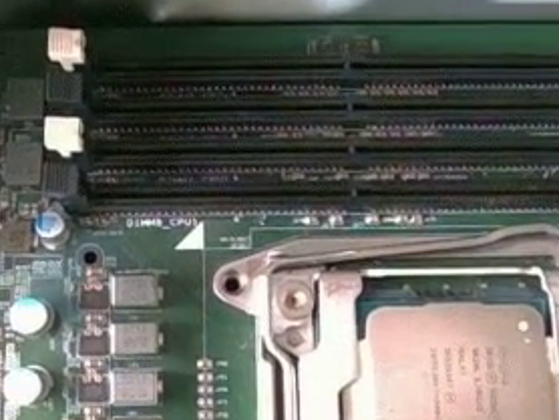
What depth does the camera see pixel (439, 193) at? From the lens, pixel (439, 193) is about 0.186 m away.
What's the camera depth reading for pixel (314, 147)? The camera is separated from pixel (314, 147) by 0.185 m.
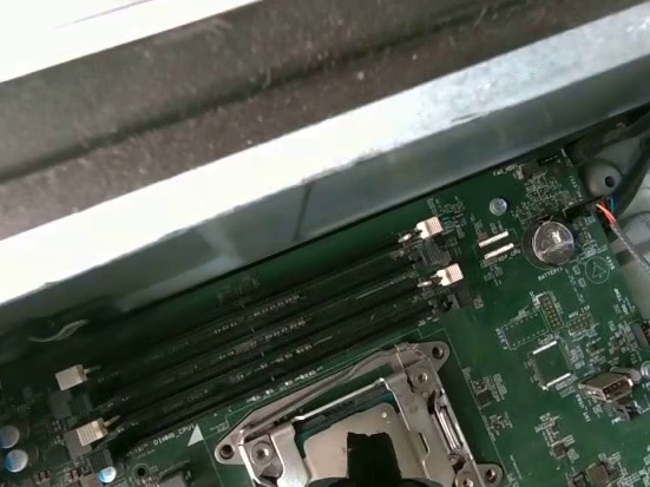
What depth does the camera see pixel (146, 291) at? From the lens, pixel (146, 291) is about 0.180 m away.
What's the camera depth reading for pixel (588, 132)? The camera is separated from pixel (588, 132) by 0.209 m.
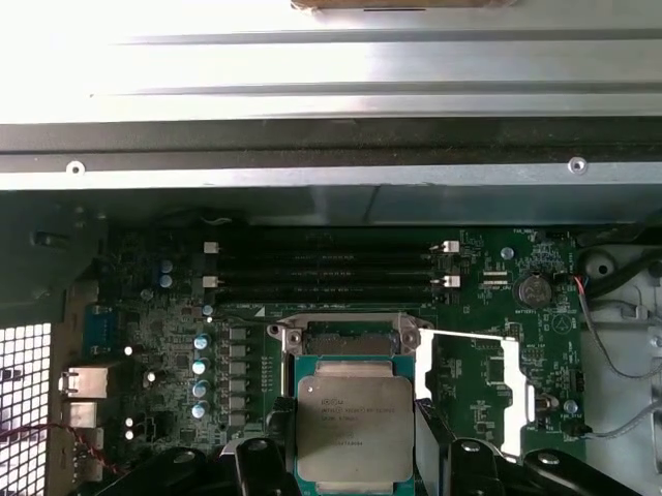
What depth does the camera see pixel (277, 114) at? From the lens, pixel (277, 114) is about 0.288 m away.
What's the camera depth reading for pixel (381, 152)? The camera is separated from pixel (381, 152) by 0.111 m.
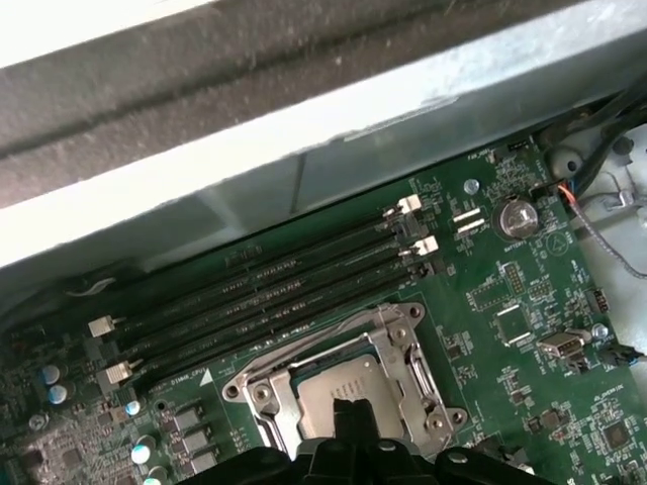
What depth does the camera see pixel (279, 198) at? From the lens, pixel (279, 198) is about 0.134 m away.
What's the camera depth reading for pixel (513, 173)? The camera is separated from pixel (513, 173) by 0.207 m.
